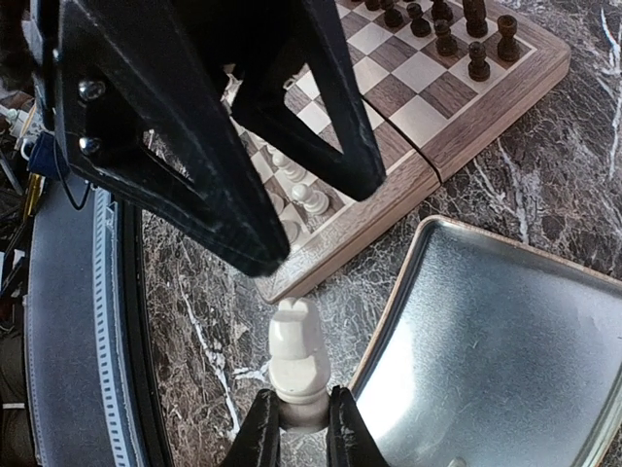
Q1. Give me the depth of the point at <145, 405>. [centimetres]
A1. From where the picture was taken, the point at <145, 405> is about 30.1 centimetres away.

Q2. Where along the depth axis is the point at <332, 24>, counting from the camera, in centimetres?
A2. Looking through the camera, the point at <332, 24> is about 9.7 centimetres away.

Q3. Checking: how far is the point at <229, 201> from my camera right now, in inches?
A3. Along the camera's viewing axis, the point at <229, 201> is 2.8 inches out.

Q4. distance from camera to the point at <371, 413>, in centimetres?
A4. Relative to the camera, the point at <371, 413> sits at a depth of 19.4 centimetres.

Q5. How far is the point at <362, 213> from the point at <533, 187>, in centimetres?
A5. A string stretched from the point at <362, 213> to the point at <533, 187> would measure 11.6 centimetres.

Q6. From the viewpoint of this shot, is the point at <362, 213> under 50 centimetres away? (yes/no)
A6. yes

